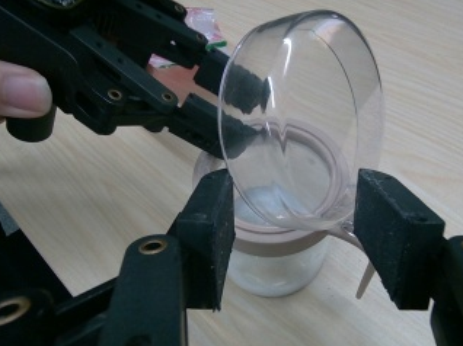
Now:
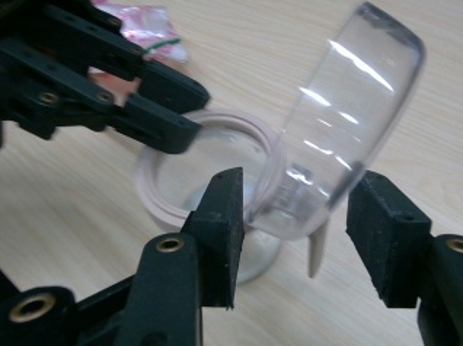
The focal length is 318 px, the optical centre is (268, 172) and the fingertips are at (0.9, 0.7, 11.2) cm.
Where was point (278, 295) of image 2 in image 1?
[320, 311]
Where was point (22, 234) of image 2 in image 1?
[67, 229]
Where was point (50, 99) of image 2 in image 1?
[116, 97]
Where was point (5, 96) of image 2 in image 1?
[72, 88]
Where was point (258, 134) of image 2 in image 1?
[320, 147]
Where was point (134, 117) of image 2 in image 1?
[193, 118]
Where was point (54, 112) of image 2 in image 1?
[117, 110]
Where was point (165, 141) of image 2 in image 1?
[219, 146]
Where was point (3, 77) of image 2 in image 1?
[74, 68]
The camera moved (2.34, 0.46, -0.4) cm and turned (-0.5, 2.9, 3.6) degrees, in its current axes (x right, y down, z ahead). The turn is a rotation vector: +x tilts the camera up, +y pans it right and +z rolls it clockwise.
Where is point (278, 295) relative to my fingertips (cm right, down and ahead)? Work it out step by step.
Same point in image 1: (320, 311)
Lens distortion: small
With the camera's turn undone = (320, 311) rotated by (0.5, -2.9, -3.6) degrees = (312, 304)
Disparity in x = 312 - 278 = 34 px
Pixels from centre = 312 - 268 = 44 px
Depth = (focal length * move right - pixels from centre * move ahead) / disparity = (318 * 2.34 - 44 * (-0.4)) / 34 = (744.12 - (-17.6)) / 34 = 761.72 / 34 = 22.4 cm
Right of the camera = (x - centre x) * depth / focal length = (278 - 268) * 22.4 / 318 = 0.7 cm
Down from the camera = (y - centre y) * depth / focal length = (295 - 172) * 22.4 / 318 = 8.7 cm
Offset = (right, down, depth) - fingertips = (0.7, 8.7, 22.4) - (0.9, 0.7, 11.2) = (-0.2, 8.0, 11.2) cm
If I closed now, would that point be between the fingertips? no
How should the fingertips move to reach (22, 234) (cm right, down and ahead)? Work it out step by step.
Same point in image 1: (67, 229)
Lens distortion: small
With the camera's turn undone = (67, 229) rotated by (0.5, -2.9, -3.6) degrees = (48, 241)
Disparity in x = 48 - 22 = 26 px
Pixels from centre = 48 - 268 = -220 px
Depth = (focal length * move right - pixels from centre * move ahead) / disparity = (318 * 2.34 - (-220) * (-0.4)) / 26 = (744.12 - 88) / 26 = 656.12 / 26 = 25.2 cm
Right of the camera ~ -19.8 cm
Down from the camera ~ 5.0 cm
Offset = (right, down, depth) - fingertips = (-19.8, 5.0, 25.2) - (0.9, 0.7, 11.2) = (-20.7, 4.3, 14.0) cm
If I closed now, would that point be between the fingertips? no
